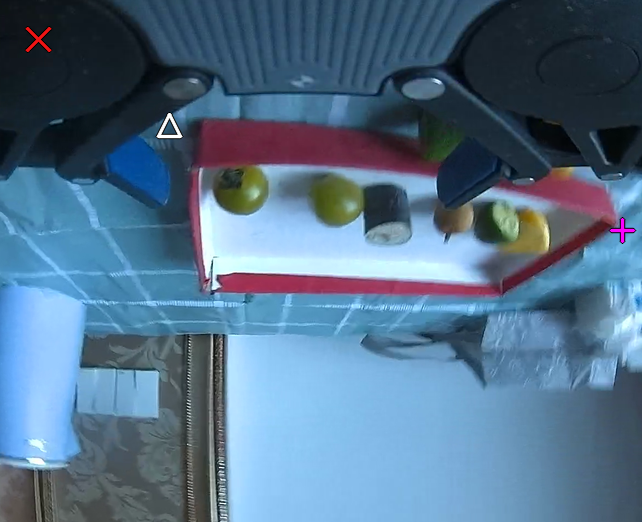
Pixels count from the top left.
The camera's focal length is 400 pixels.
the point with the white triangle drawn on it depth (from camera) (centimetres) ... 21.8
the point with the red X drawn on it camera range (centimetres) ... 4.0
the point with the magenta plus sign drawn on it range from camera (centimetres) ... 34.4
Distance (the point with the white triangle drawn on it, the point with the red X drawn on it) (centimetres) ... 19.1
